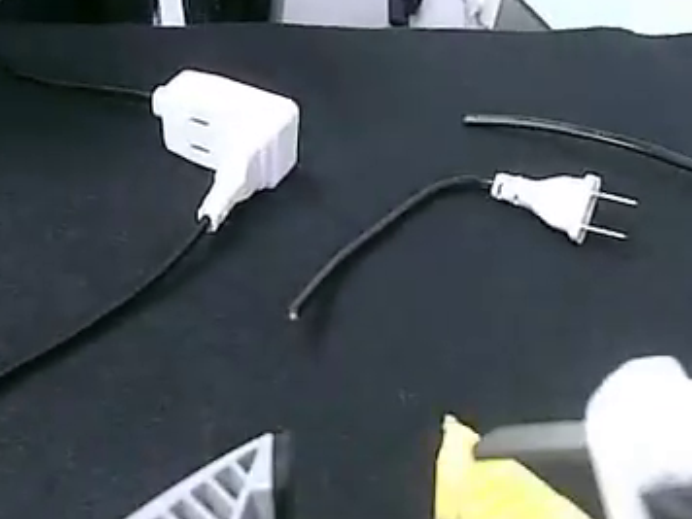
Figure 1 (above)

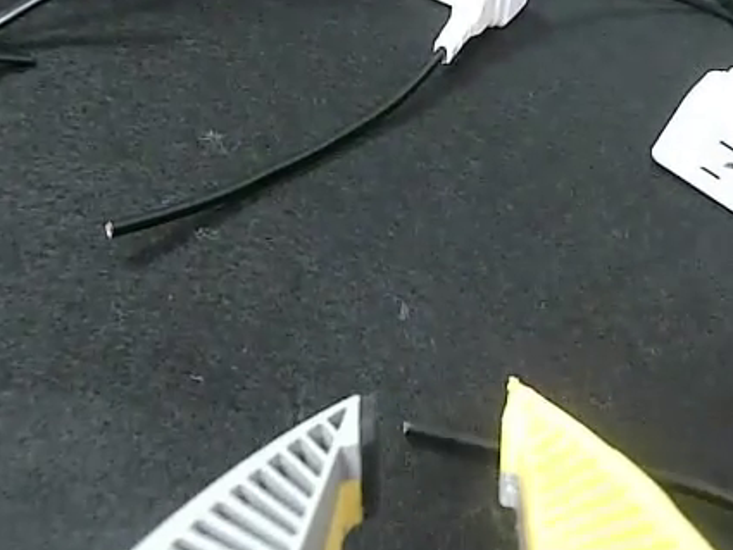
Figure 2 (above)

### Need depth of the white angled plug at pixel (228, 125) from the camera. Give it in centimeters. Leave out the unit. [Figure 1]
30.9

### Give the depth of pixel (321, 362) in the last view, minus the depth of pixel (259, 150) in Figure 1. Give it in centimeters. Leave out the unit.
-10.2

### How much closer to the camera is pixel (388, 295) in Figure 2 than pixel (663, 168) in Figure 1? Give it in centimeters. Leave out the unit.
15.4

